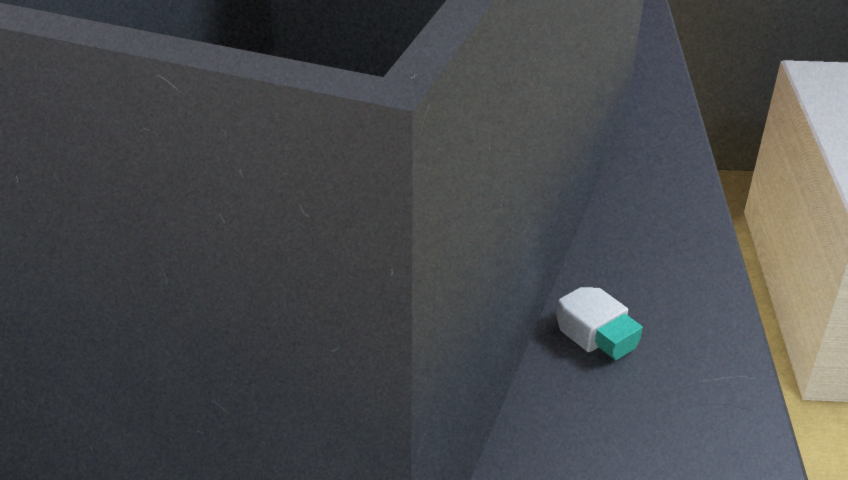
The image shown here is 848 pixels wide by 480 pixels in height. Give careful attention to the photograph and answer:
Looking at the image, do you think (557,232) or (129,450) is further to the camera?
(557,232)

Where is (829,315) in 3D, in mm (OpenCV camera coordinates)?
(561, 104, 1468)

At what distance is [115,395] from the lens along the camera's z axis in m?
0.292

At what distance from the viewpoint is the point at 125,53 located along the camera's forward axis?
21.8 cm

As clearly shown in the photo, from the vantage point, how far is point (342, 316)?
24.1 cm

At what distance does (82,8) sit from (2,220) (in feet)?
0.545

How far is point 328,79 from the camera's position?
0.690 feet

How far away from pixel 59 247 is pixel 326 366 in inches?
2.89

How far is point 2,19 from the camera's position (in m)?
0.229

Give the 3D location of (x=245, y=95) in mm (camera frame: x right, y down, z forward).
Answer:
(-36, -29, 213)

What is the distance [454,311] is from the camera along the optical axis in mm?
271

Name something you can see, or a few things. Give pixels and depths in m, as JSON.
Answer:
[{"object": "plug", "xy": [598, 322], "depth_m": 0.388}]

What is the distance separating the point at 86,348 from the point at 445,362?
0.096 meters

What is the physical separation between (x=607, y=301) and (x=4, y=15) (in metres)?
0.242

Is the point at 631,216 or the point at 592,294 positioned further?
the point at 631,216

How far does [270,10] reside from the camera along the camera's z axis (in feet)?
1.821

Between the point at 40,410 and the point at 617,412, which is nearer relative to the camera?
the point at 40,410

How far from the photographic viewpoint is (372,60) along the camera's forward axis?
551 millimetres
